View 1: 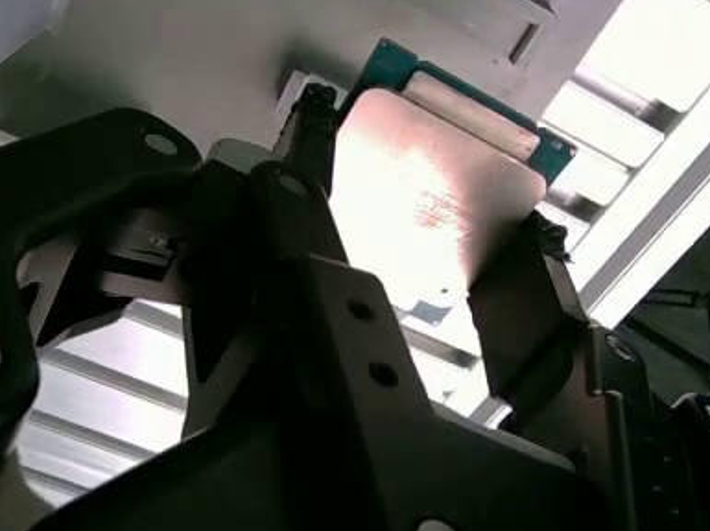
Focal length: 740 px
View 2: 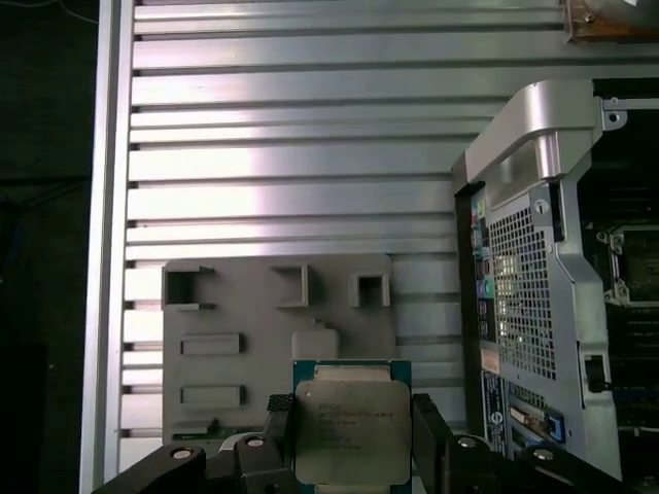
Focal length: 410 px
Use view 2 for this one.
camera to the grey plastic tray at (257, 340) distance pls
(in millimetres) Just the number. 382
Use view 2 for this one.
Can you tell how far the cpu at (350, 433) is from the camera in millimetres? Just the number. 150
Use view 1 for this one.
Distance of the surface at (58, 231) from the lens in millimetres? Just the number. 87
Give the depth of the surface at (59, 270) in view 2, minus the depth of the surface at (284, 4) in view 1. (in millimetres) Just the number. 1027
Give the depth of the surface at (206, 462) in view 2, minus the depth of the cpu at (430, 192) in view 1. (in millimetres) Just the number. -39
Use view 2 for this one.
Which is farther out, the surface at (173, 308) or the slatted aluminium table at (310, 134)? slatted aluminium table at (310, 134)
